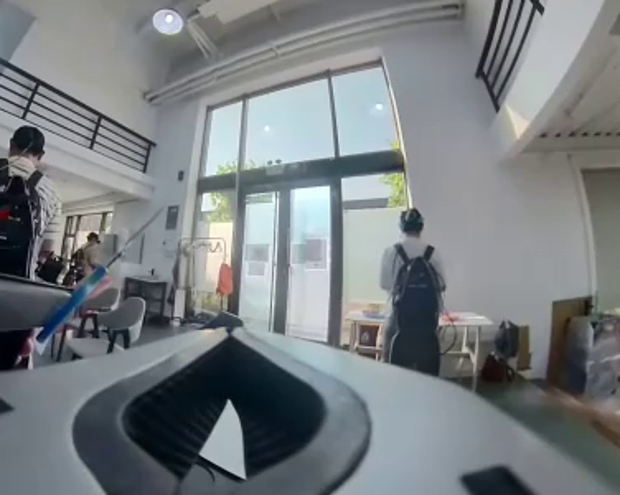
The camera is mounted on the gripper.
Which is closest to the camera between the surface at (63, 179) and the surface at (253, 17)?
The surface at (63, 179).

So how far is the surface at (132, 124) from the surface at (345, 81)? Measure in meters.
4.12 m.

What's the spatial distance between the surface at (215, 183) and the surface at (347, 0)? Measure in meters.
4.13 m.

